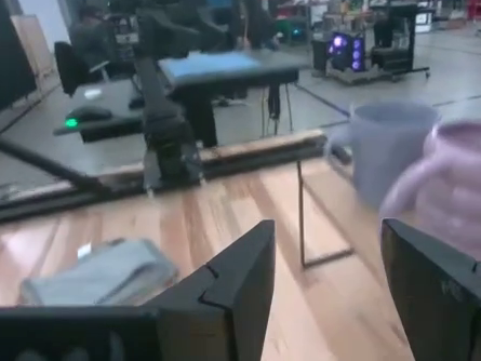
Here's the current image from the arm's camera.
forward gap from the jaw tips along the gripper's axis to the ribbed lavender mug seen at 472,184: 13 centimeters
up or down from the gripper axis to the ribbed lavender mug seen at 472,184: down
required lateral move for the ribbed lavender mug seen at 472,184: right
